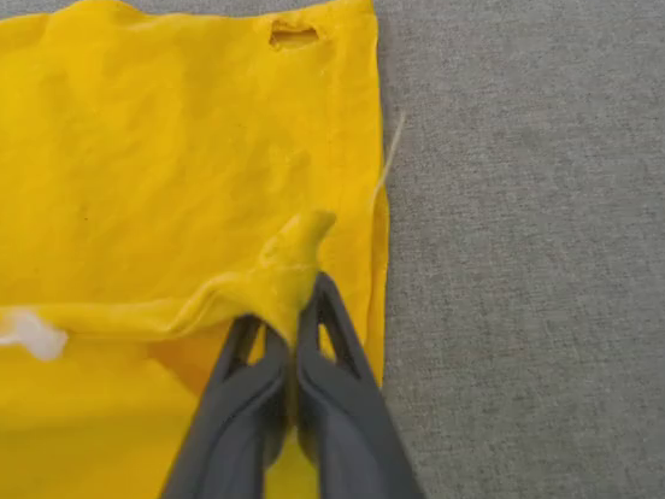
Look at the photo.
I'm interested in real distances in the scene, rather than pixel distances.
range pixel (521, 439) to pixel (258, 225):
10.0 cm
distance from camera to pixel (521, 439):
17.2 cm
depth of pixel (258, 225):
19.3 cm
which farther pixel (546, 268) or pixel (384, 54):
pixel (384, 54)
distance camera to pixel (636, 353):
18.2 cm
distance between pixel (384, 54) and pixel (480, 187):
6.8 cm
